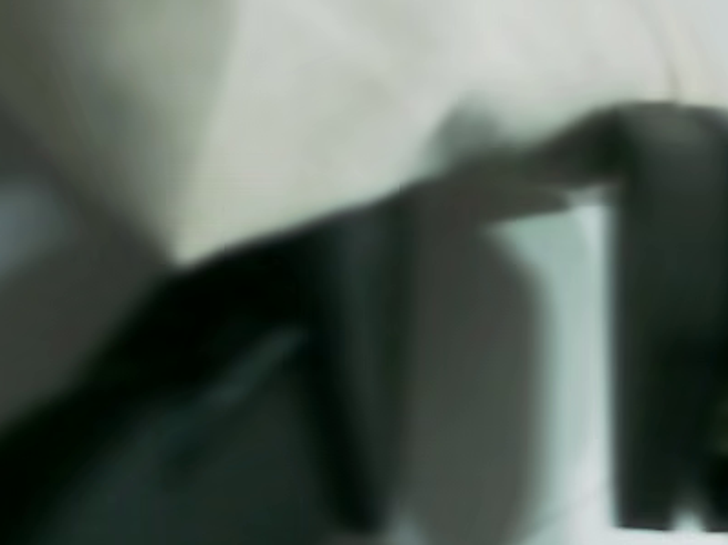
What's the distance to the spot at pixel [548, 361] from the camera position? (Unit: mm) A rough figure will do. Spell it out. One hundred twenty-two millimetres.
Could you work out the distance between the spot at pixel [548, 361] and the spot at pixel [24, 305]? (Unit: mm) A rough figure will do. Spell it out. Fifty-nine millimetres.
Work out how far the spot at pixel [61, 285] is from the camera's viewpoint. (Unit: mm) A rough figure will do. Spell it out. One hundred ten millimetres.
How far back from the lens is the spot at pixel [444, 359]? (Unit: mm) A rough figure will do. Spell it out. One hundred twenty-one millimetres.
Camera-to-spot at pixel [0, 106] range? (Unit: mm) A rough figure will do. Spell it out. One hundred fourteen millimetres.
